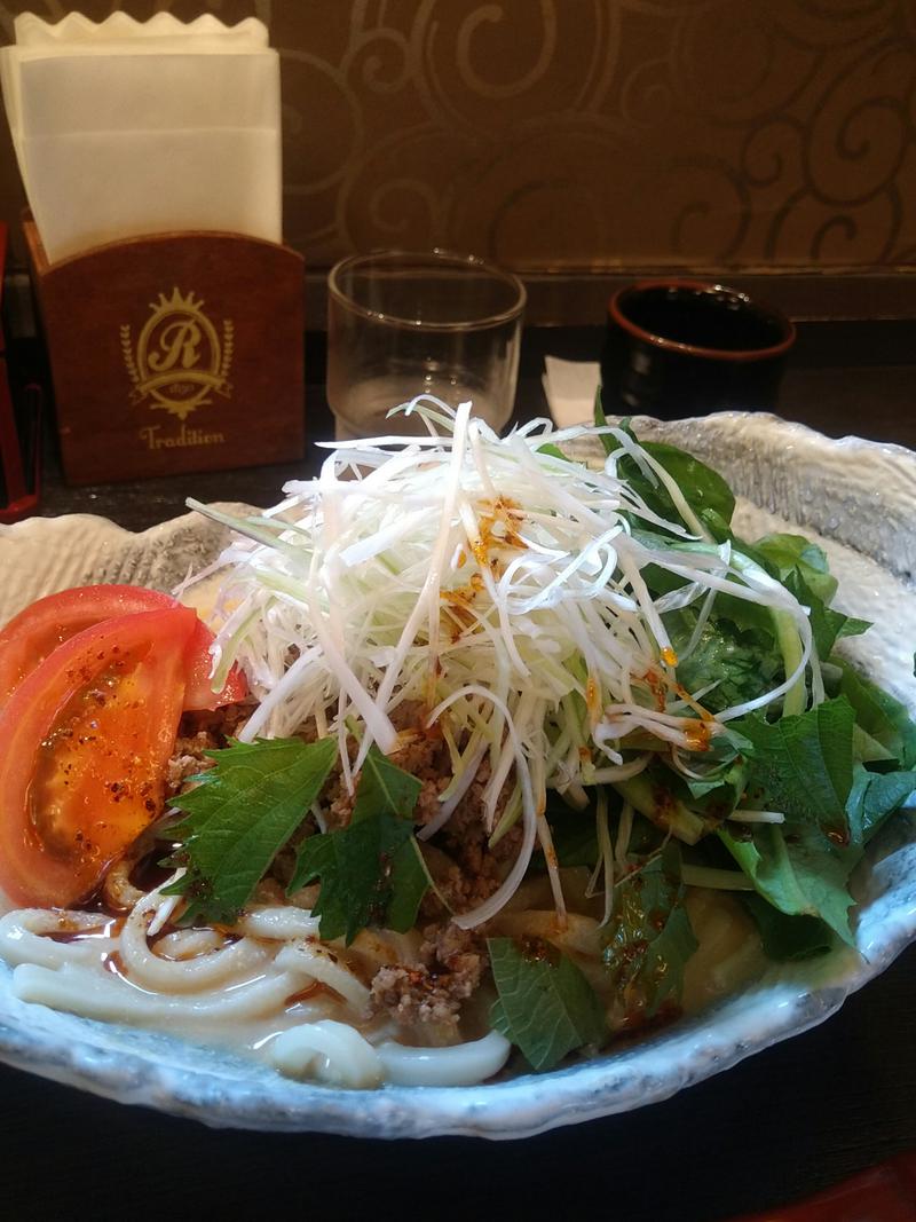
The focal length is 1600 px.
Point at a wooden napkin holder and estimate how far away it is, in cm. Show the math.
Location: (172, 353)
Opposite edges: (46, 341), (302, 365)
Size in pixels = sqrt((302 - 46)^2 + (365 - 341)^2) = 257 px
Real size: about 8.9 cm
Distance from the camera = focal length * real size / size in pixels = 1600 * 8.9 / 257 = 55.4 cm
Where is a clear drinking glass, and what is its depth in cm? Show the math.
Location: (420, 339)
Opposite edges: (328, 361), (520, 314)
Size in pixels = sqrt((520 - 328)^2 + (361 - 314)^2) = 198 px
Real size: about 7.2 cm
Distance from the camera = focal length * real size / size in pixels = 1600 * 7.2 / 198 = 58.2 cm
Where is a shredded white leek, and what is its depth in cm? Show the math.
Location: (483, 617)
Opposite edges: (224, 568), (802, 671)
Size in pixels = sqrt((802 - 224)^2 + (671 - 568)^2) = 587 px
Real size: about 14.2 cm
Distance from the camera = focal length * real size / size in pixels = 1600 * 14.2 / 587 = 38.7 cm
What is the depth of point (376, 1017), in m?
0.368
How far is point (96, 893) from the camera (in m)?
0.385
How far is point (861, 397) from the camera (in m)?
0.706
